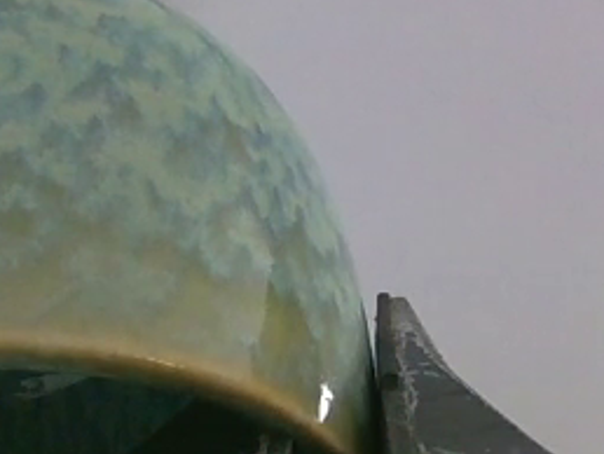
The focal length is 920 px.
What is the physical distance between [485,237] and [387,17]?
0.215m

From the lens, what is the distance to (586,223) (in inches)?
31.69

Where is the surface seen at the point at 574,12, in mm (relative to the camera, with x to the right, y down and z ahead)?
(228, -181, 749)

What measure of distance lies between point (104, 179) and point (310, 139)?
71.8cm

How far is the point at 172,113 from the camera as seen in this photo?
0.101 metres

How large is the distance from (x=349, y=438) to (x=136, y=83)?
0.045 m

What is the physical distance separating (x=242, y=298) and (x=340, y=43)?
70.3 centimetres

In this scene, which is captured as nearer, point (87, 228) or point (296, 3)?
point (87, 228)

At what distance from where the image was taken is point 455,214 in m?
0.815

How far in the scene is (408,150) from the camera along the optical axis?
0.801 metres

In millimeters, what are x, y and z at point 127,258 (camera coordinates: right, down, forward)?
(-16, 3, 87)

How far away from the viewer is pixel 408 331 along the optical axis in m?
0.122

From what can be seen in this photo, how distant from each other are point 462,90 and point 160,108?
70.4 centimetres

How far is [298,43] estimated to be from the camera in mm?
780

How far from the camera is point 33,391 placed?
0.508 ft

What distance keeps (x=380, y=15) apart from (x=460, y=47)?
0.073m

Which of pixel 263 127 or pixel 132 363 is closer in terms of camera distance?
pixel 132 363

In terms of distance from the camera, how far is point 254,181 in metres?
0.105

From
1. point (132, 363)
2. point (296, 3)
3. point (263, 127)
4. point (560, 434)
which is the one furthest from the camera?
point (560, 434)

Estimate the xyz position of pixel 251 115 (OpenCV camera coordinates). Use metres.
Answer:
(-0.006, -0.014, 0.113)

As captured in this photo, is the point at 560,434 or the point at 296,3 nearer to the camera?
the point at 296,3

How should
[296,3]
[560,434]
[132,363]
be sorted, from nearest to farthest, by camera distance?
[132,363]
[296,3]
[560,434]

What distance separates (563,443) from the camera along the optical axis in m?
0.876
